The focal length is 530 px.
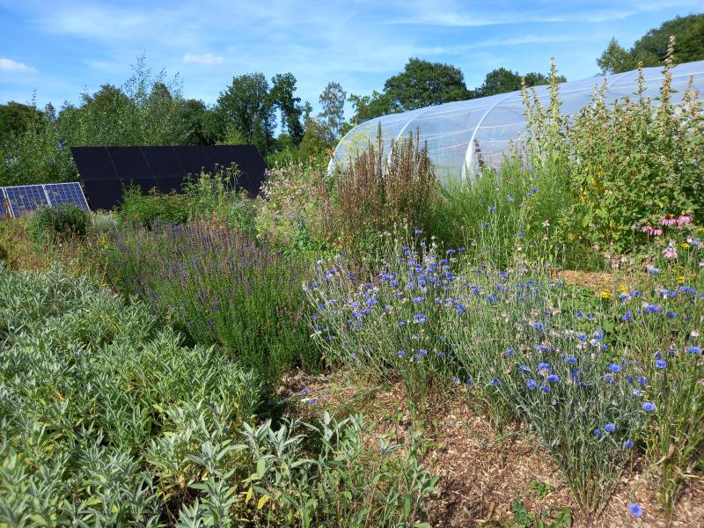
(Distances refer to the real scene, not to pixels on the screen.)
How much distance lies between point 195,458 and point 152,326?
7.12 feet

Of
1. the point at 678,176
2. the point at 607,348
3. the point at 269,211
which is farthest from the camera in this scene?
the point at 269,211

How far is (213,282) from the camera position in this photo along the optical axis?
4.59 metres

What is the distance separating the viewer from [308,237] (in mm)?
6922

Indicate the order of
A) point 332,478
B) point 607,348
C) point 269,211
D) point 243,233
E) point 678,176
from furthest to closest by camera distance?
point 269,211 > point 243,233 > point 678,176 > point 607,348 > point 332,478

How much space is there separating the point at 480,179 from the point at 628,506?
5.33 m

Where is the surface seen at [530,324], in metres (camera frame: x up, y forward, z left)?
(-0.32, 2.76, -0.94)

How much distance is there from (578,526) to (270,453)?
1413 mm

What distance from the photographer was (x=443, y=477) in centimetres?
272

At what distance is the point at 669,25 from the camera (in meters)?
53.8

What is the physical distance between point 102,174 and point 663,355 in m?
12.9

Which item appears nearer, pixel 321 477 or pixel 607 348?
pixel 321 477

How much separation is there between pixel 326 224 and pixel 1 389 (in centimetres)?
390

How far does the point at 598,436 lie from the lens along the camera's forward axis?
2.36 metres

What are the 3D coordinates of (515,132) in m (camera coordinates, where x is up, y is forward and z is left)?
(2.73, 10.92, -3.39)

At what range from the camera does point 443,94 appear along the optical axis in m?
51.1

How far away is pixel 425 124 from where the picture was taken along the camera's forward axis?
12.9 m

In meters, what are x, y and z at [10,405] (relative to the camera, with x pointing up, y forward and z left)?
(-0.68, 2.52, 1.64)

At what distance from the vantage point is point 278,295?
4.31 m

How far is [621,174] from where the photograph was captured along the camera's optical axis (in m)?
5.42

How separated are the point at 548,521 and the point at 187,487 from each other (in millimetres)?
1645

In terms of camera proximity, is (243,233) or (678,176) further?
(243,233)
